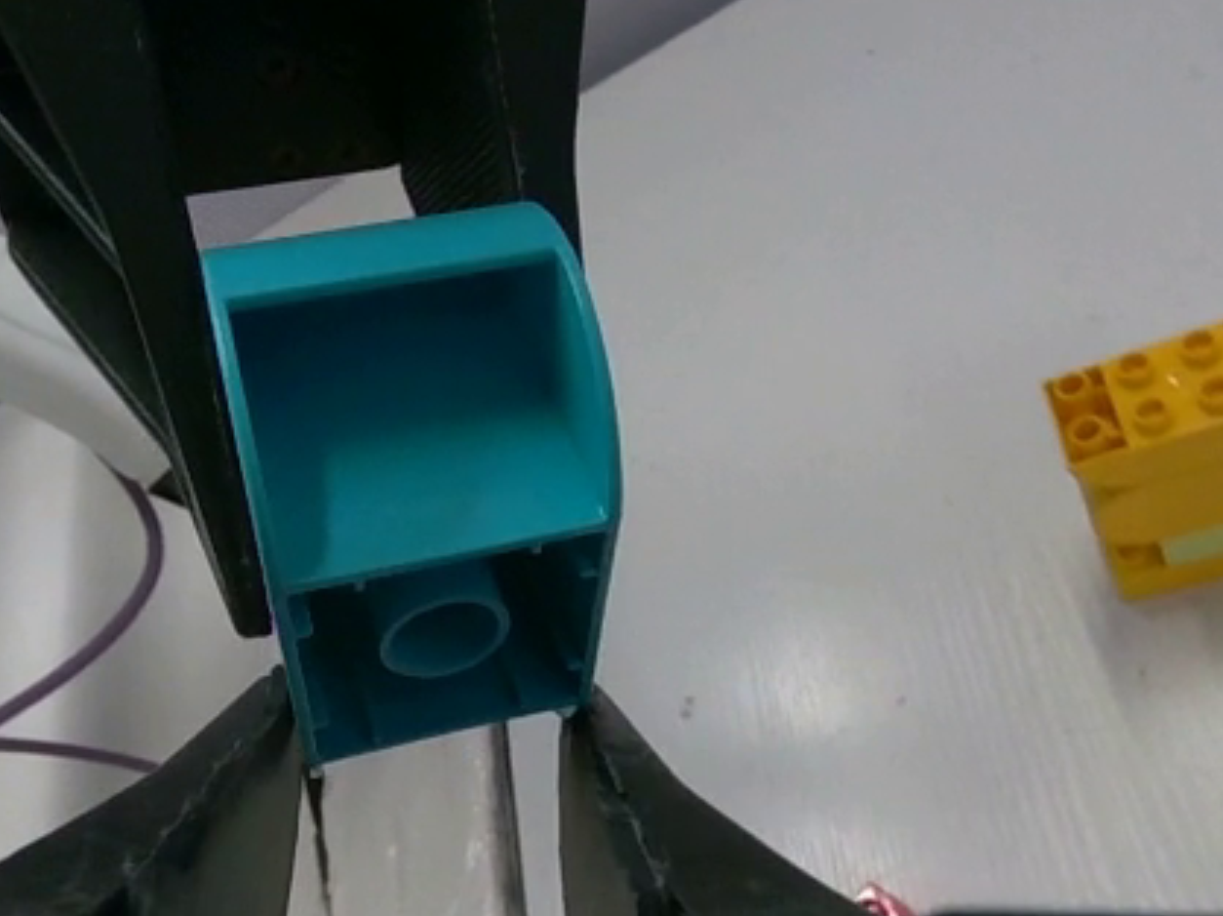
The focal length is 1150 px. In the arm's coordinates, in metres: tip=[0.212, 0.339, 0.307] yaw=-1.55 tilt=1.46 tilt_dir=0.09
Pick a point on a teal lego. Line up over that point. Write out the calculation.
Teal lego: at (414, 367)
Spot straight below the gripper: (433, 701)
Error right in the picture ≈ 0.032 m
Error up in the picture ≈ 0.005 m
Picture right, in the arm's axes = (cos(yaw), sin(yaw)) = (cos(-1.55), sin(-1.55)) = (0.021, -1.000)
Picture up, in the arm's axes = (-sin(yaw), cos(yaw)) = (1.000, 0.021)
Move = error right × picture right + error up × picture up = 0.032 × (0.021, -1.000) + 0.005 × (1.000, 0.021) = (0.006, -0.032) m
Goal = tip + move = (0.212, 0.339) + (0.006, -0.032) = (0.218, 0.307) m
Length of the move = √(0.006² + (-0.032)²) = 0.033 m
Lined up already (within 0.02 m)? 0.033 ≥ 0.02, so no
